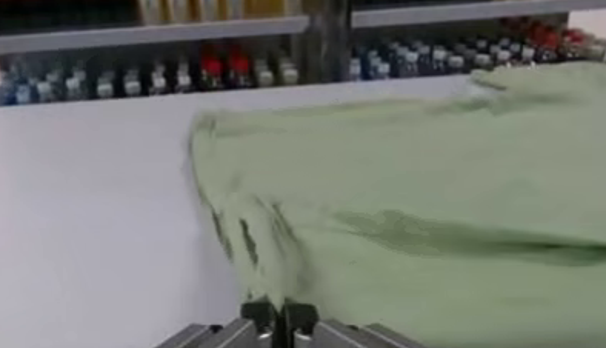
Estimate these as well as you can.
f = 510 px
The camera sees the T-shirt located at <494, 205> at a depth of 35.1 cm.
The actual distance between the point at <57, 274> and the T-shirt located at <494, 205> is close to 28.1 cm.
The distance separating the point at <426, 70> and the point at <451, 31> is roughly 30.6 cm.
Straight-line distance, the point at <26, 261> to the point at <3, 59>: 149.5 cm.
The straight-line distance between the point at <82, 139> and the point at <8, 327> is 23.9 cm.
From the look of it, the point at <426, 70> is 149.3 cm from the camera.
The distance between the camera and the point at <451, 31> comes out to 171.5 cm.
